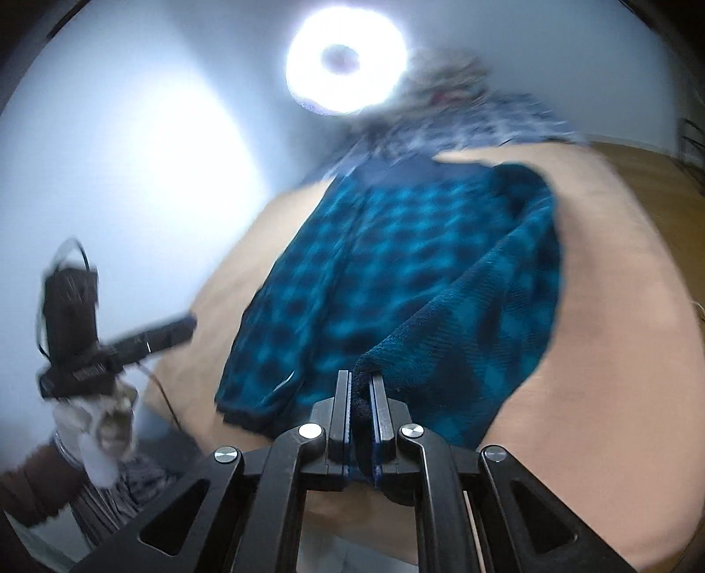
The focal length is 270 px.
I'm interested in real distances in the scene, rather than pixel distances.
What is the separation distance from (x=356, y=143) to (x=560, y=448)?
121.8 cm

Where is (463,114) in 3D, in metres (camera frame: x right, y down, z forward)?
(0.467, -0.787, 0.856)

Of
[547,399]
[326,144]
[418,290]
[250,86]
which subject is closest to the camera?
[547,399]

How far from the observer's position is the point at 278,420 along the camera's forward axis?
0.938 feet

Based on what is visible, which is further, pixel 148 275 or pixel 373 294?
pixel 148 275

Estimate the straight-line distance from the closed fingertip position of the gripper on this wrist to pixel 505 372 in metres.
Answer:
0.159

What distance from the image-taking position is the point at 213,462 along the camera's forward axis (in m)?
0.062

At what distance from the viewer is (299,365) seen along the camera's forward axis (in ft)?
1.061

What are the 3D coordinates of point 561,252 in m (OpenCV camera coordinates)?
(0.276, -0.069, 0.275)

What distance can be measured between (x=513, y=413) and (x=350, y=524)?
18.8 centimetres

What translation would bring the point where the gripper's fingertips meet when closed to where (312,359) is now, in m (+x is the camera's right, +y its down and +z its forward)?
(-0.048, 0.030, 0.203)

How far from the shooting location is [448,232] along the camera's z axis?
0.371 metres

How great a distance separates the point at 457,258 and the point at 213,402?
442 millimetres

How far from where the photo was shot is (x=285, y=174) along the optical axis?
36.28 inches

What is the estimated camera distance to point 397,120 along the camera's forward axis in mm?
1042

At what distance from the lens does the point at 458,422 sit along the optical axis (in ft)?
0.568

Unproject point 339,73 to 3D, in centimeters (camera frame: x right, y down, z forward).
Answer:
(-3.2, -64.3, 55.5)

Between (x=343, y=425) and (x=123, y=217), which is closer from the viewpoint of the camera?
(x=343, y=425)

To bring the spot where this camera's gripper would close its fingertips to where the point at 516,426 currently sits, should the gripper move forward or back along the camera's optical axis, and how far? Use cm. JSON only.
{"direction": "forward", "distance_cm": 6.6}

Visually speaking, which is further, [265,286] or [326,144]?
[326,144]

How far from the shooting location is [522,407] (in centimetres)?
20.3

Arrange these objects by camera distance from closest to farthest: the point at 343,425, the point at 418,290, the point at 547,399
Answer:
the point at 343,425 → the point at 547,399 → the point at 418,290

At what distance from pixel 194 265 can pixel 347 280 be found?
542 mm

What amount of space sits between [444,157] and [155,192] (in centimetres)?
77.2

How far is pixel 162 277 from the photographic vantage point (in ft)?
2.017

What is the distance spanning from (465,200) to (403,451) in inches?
17.11

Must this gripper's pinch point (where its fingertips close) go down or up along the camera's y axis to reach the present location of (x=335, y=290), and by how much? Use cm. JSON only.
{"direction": "up", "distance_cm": 5.8}
